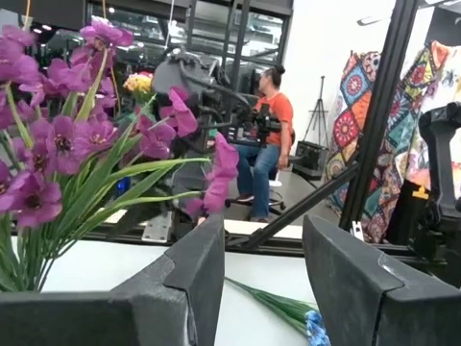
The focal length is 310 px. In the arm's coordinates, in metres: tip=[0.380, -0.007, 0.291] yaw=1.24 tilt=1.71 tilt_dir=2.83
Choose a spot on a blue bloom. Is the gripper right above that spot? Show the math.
Blue bloom: pixel (316, 332)
Going straight down, the gripper lands: below the picture
Gap right in the picture ≈ 0.150 m
Gap up in the picture ≈ 0.295 m
Picture right, in the arm's axes = (cos(yaw), sin(yaw)) = (cos(1.24), sin(1.24)) = (0.325, 0.946)
Picture up, in the arm's axes = (-sin(yaw), cos(yaw)) = (-0.946, 0.325)
Move = gap right * picture right + gap up * picture up = 0.150 * (0.325, 0.946) + 0.295 * (-0.946, 0.325) = (-0.230, 0.238) m
Target = tip + move = (0.380, -0.007) + (-0.230, 0.238) = (0.150, 0.231) m
Length of the move = sqrt((-0.230)^2 + 0.238^2) = 0.331 m
Lined up (within 0.02 m)? 0.331 >= 0.02, so no
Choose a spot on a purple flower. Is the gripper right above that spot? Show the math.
Purple flower: pixel (35, 193)
Going straight down, the gripper lands: below the picture
Gap right in the picture ≈ -0.127 m
Gap up in the picture ≈ 0.073 m
Picture right, in the arm's axes = (cos(yaw), sin(yaw)) = (cos(1.24), sin(1.24)) = (0.325, 0.946)
Picture up, in the arm's axes = (-sin(yaw), cos(yaw)) = (-0.946, 0.325)
Move = gap right * picture right + gap up * picture up = -0.127 * (0.325, 0.946) + 0.073 * (-0.946, 0.325) = (-0.110, -0.096) m
Target = tip + move = (0.380, -0.007) + (-0.110, -0.096) = (0.270, -0.103) m
Length of the move = sqrt((-0.110)^2 + (-0.096)^2) = 0.146 m
Lined up (within 0.02 m)? 0.146 >= 0.02, so no
